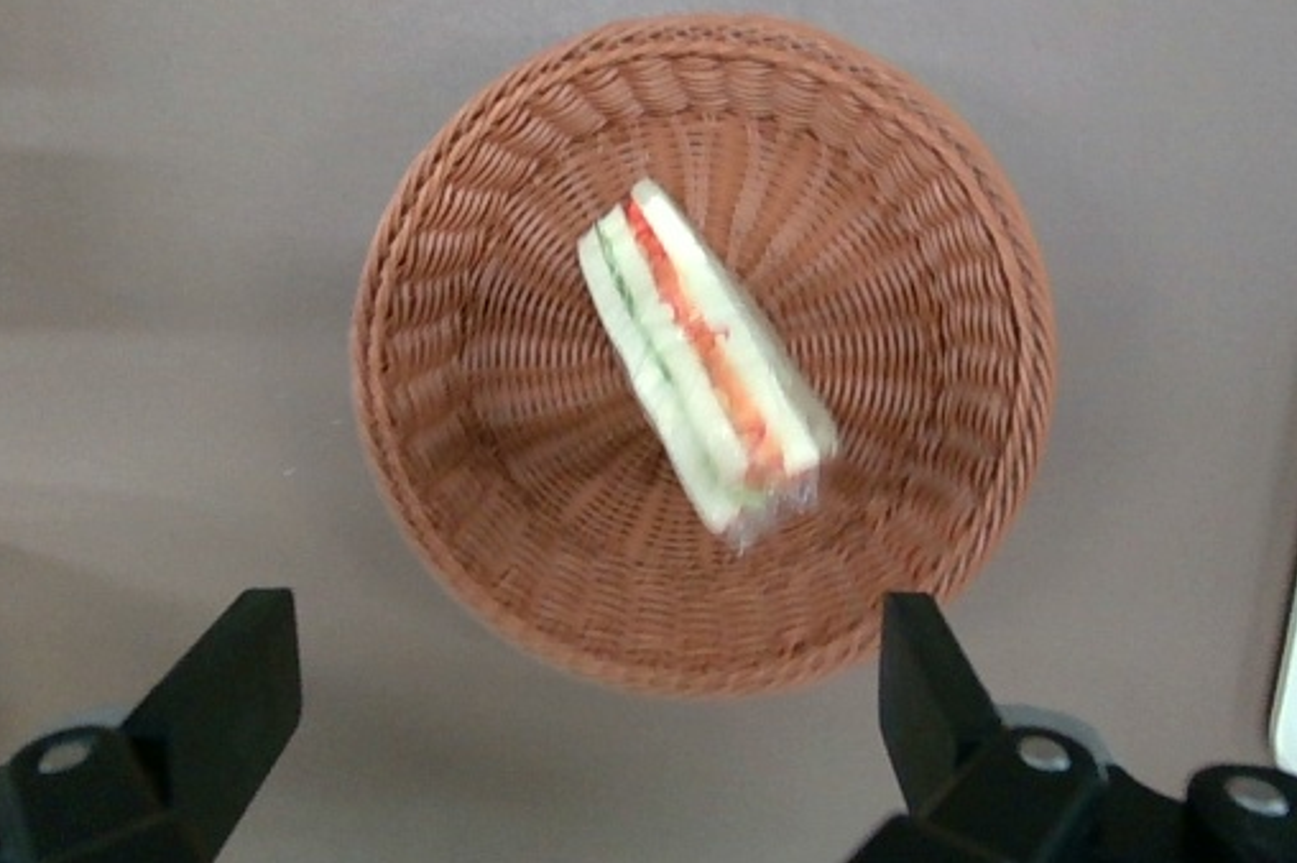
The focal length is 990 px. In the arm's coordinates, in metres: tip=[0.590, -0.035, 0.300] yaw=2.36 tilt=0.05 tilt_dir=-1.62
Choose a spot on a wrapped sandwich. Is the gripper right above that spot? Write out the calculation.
Wrapped sandwich: at (708, 361)
Spot straight below the gripper: (654, 352)
Gap right in the picture ≈ 0.021 m
Gap up in the picture ≈ -0.001 m
Picture right, in the arm's axes = (cos(yaw), sin(yaw)) = (cos(2.36), sin(2.36)) = (-0.710, 0.704)
Picture up, in the arm's axes = (-sin(yaw), cos(yaw)) = (-0.704, -0.710)
Move = gap right · picture right + gap up · picture up = 0.021 · (-0.710, 0.704) + (-0.001) · (-0.704, -0.710) = (-0.014, 0.015) m
New position = tip + move = (0.590, -0.035) + (-0.014, 0.015) = (0.576, -0.020) m
Distance to move = √((-0.014)² + 0.015²) = 0.021 m
Lined up (within 0.02 m)? 0.021 ≥ 0.02, so no
